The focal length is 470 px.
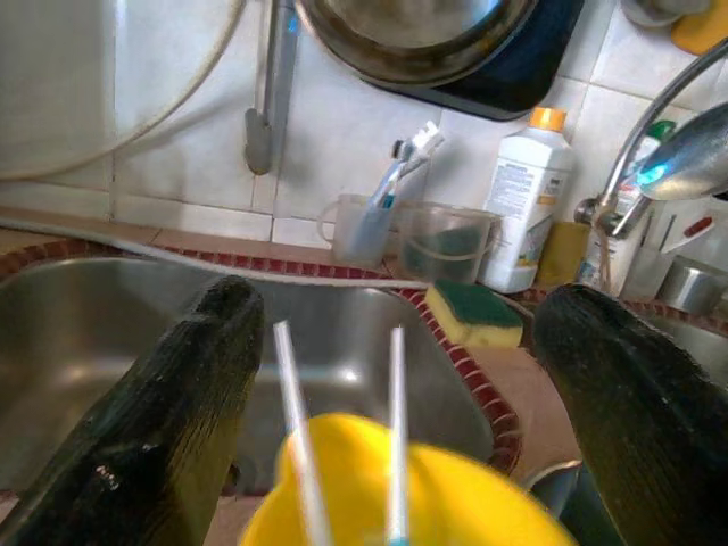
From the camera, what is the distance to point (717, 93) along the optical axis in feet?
2.140

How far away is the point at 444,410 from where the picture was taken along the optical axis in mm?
409

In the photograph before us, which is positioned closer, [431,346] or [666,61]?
[431,346]

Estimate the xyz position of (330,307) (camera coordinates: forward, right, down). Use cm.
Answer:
(54.3, -4.2, 4.3)

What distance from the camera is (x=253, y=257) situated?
1.744ft

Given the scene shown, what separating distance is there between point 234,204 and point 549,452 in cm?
44.4

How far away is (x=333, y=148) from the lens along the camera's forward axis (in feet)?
1.873

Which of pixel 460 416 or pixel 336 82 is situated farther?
pixel 336 82

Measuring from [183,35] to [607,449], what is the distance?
56.4cm

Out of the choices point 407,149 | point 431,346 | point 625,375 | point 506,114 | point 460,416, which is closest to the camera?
point 625,375

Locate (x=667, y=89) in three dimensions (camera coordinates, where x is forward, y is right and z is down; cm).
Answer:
(56.8, 37.9, -23.0)

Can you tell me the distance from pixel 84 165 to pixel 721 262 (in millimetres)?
879

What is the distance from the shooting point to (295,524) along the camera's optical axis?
15.6 cm

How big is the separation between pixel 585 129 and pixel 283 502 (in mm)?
644

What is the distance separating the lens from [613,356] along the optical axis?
7.4 cm

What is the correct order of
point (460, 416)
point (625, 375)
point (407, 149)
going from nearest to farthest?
point (625, 375), point (460, 416), point (407, 149)

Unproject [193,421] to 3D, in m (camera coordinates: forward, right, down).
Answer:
(0.065, -0.025, 0.021)

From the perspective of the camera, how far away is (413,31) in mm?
468

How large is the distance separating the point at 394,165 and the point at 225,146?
204 mm

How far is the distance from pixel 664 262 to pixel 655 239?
49 mm

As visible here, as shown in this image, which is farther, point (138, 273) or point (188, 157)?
point (188, 157)

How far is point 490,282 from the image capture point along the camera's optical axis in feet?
1.905

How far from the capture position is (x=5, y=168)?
50.8 cm
